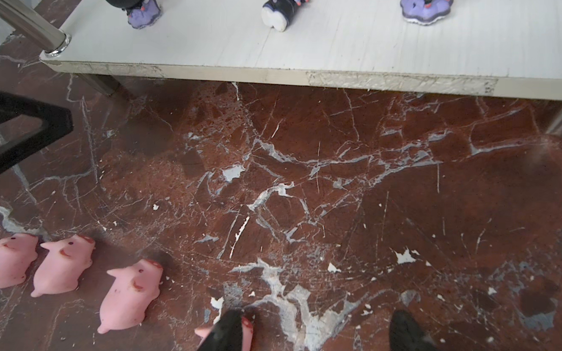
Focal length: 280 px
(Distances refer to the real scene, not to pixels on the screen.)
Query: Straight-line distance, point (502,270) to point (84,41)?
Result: 40.9 cm.
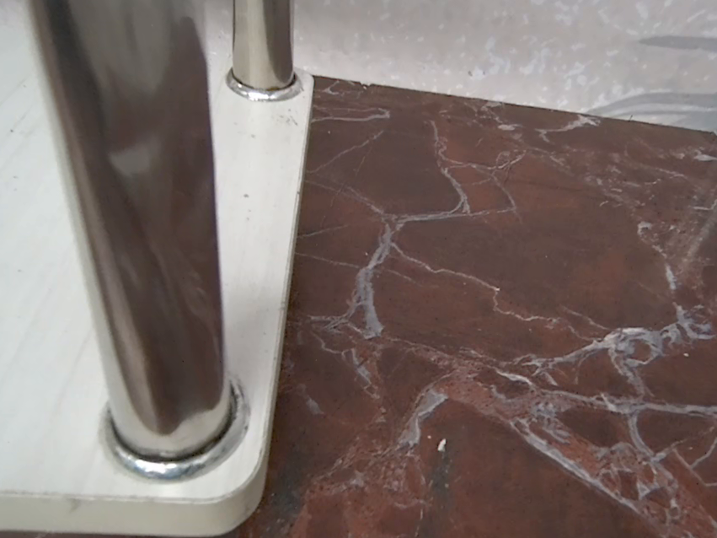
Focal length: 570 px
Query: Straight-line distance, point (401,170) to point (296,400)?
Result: 16.6 cm.
